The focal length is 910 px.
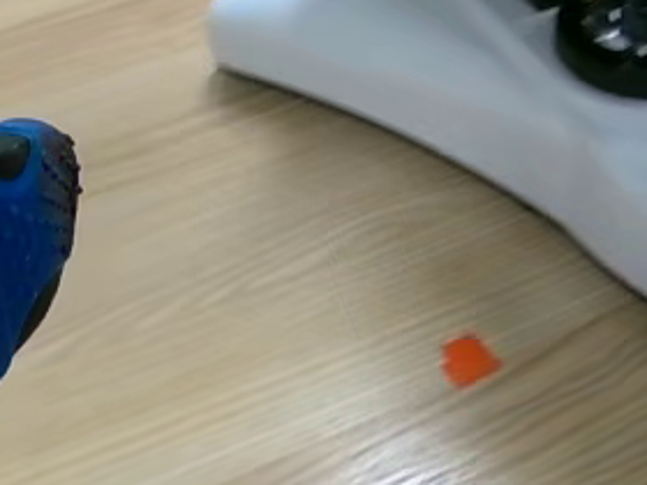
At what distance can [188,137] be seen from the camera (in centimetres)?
43.7

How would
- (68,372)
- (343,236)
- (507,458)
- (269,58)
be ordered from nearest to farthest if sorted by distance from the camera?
(507,458), (68,372), (343,236), (269,58)

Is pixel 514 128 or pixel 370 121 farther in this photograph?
pixel 370 121

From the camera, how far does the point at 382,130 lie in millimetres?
432

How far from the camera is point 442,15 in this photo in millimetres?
389

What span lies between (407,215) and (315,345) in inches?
3.02

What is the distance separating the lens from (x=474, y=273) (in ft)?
1.216

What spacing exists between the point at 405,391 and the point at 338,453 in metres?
0.035

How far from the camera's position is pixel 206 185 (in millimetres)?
414

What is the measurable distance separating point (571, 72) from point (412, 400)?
0.449 feet

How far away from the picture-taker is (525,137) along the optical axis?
1.165ft

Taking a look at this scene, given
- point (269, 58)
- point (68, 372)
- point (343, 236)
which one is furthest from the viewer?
point (269, 58)

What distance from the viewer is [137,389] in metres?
0.345

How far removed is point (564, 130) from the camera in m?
0.339

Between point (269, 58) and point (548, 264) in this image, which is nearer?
point (548, 264)

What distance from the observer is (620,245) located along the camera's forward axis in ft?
1.099

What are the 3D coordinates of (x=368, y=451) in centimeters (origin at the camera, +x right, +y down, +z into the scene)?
(1.6, 7.2, 32.2)

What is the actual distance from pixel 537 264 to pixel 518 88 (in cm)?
7.2

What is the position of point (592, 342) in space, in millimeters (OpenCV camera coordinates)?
(102, 38, 346)

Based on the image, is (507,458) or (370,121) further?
(370,121)

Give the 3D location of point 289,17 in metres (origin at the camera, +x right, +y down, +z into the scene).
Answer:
(-0.016, -0.105, 0.415)

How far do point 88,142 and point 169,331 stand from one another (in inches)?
4.94

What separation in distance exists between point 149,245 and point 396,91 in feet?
0.413
